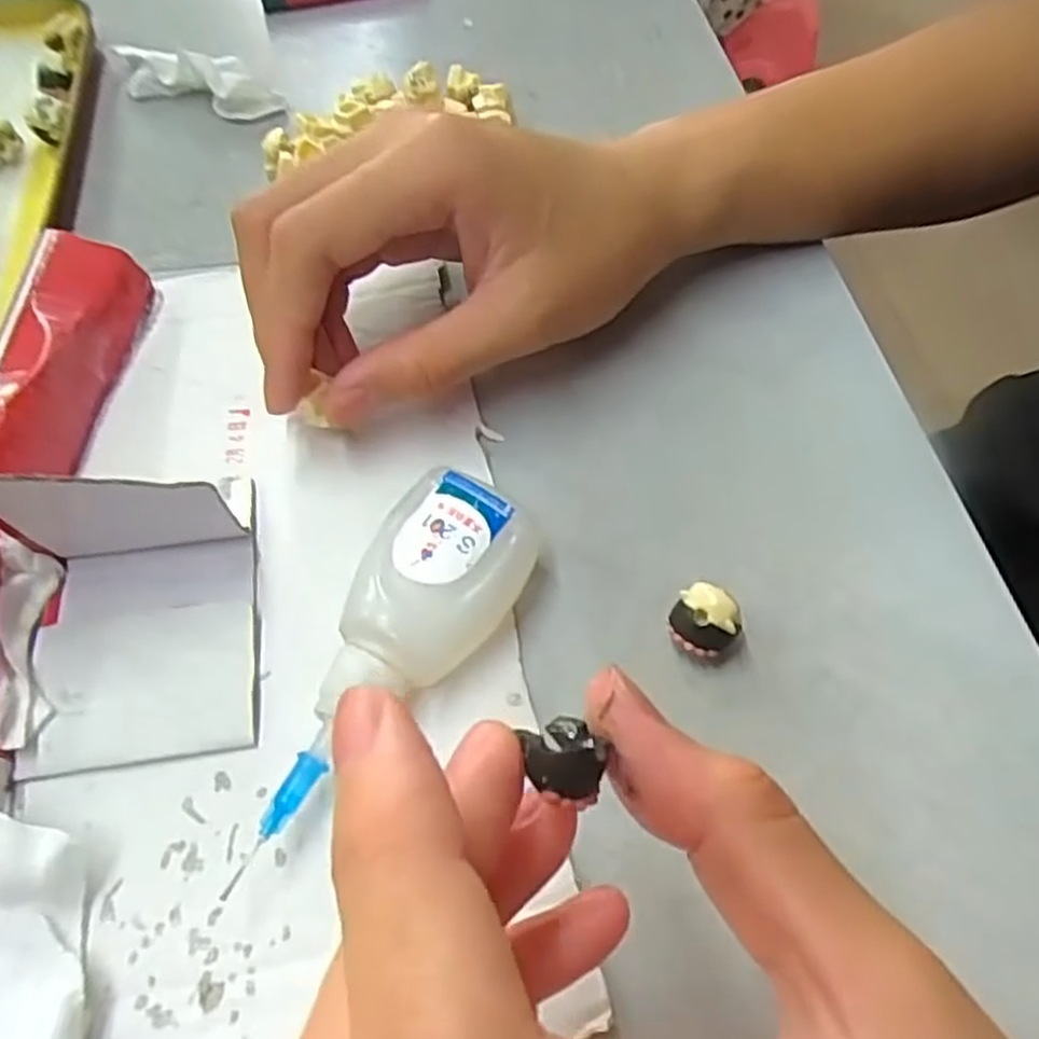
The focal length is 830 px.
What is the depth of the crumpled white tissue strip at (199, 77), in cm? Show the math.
Endpoints: (125, 67), (287, 103)
Actual size ≈ 6.7 cm
Size in the image = √((287 − 125)² + (103 − 67)²) = 166 px
Distance from the camera = focal length × actual size ÷ size in the image = 830 × 6.7 ÷ 166 = 33.5 cm
